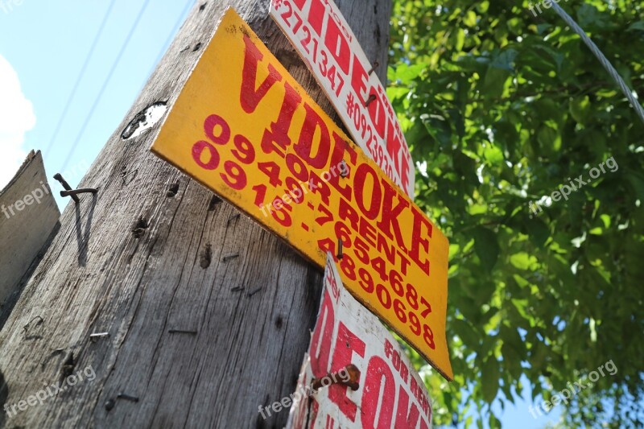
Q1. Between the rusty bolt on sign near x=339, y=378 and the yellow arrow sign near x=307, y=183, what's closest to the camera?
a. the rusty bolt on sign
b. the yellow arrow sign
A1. a. the rusty bolt on sign

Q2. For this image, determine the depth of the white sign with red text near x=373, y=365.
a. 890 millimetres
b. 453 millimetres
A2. a. 890 millimetres

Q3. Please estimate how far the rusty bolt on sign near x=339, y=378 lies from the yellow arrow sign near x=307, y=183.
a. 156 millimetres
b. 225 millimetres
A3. b. 225 millimetres

